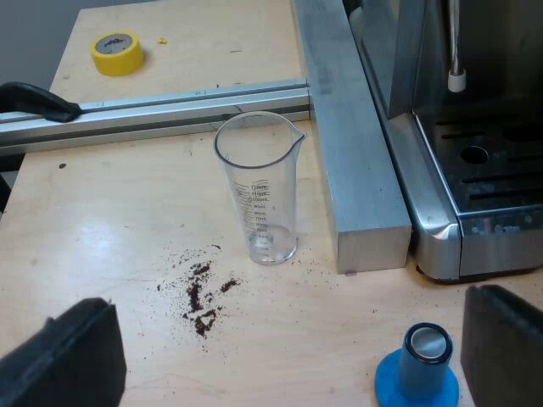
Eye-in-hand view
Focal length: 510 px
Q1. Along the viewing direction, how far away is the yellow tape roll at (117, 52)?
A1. About 22.7 in.

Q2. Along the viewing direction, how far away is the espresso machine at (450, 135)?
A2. About 15.5 in.

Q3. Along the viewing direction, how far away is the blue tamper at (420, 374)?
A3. About 10.8 in.

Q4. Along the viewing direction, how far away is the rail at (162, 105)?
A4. About 20.4 in.

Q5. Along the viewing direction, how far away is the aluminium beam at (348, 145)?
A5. About 16.1 in.

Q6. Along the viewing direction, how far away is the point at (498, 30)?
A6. About 14.3 in.

